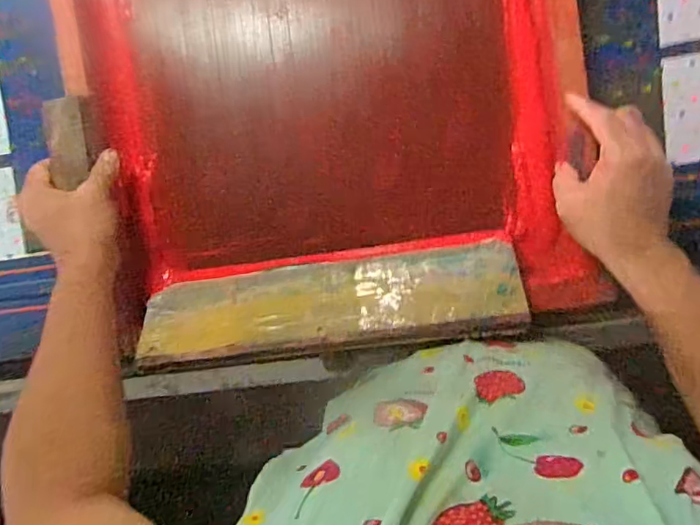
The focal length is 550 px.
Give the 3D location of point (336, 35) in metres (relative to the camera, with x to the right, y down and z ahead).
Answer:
(-0.015, -0.243, 0.594)

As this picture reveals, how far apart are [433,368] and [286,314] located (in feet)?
0.532

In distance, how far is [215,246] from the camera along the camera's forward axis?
631 millimetres

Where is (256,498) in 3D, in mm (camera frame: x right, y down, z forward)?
(-65, 165, 386)

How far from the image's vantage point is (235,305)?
0.576 meters

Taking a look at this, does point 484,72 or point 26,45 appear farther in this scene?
point 26,45

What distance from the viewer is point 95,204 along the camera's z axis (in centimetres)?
55.7

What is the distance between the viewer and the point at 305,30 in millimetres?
594

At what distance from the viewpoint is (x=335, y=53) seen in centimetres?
59.7

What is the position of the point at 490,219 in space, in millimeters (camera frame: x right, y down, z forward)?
(149, -46, 589)

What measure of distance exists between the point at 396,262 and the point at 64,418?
0.347 meters

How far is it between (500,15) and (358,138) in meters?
0.190

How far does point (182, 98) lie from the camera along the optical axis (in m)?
0.619

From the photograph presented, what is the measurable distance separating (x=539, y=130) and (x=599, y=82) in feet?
0.255

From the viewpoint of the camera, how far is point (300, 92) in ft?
1.995

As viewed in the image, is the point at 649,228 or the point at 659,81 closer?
the point at 649,228

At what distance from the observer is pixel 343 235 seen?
24.77 inches

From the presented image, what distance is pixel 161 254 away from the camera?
0.628 m

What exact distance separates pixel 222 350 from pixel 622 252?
1.248 ft

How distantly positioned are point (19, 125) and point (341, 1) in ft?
1.312

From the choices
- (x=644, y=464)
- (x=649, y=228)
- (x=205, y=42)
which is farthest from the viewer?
(x=205, y=42)

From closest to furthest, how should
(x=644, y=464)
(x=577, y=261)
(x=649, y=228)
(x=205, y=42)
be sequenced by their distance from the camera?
(x=644, y=464), (x=649, y=228), (x=577, y=261), (x=205, y=42)

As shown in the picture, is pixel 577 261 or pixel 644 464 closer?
pixel 644 464
